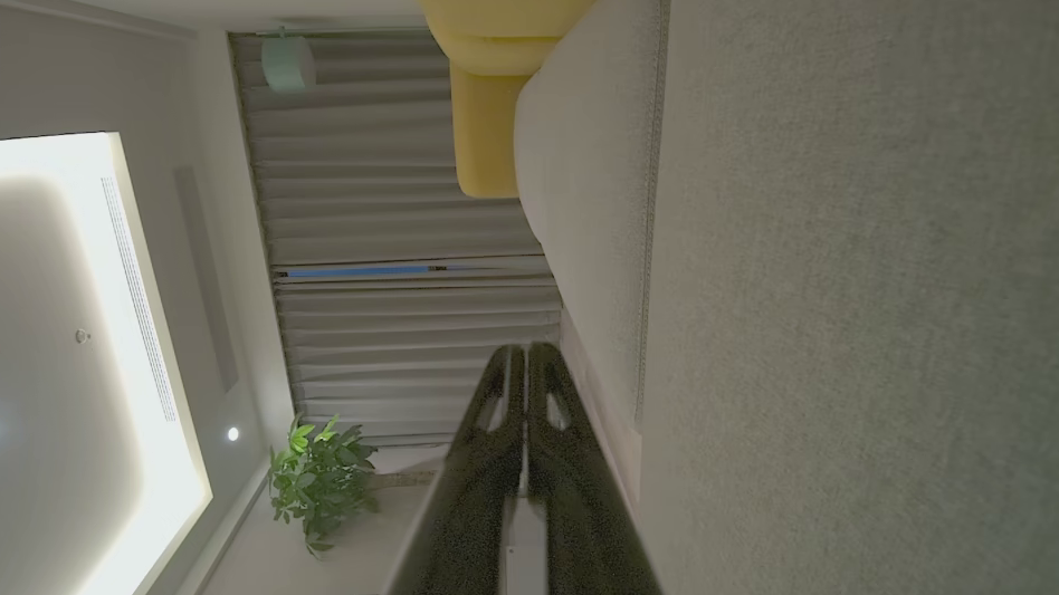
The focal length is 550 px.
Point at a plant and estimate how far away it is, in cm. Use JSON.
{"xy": [323, 469], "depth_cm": 338.7}
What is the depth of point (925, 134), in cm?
14.1
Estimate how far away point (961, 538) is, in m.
0.135
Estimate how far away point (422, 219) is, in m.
3.743
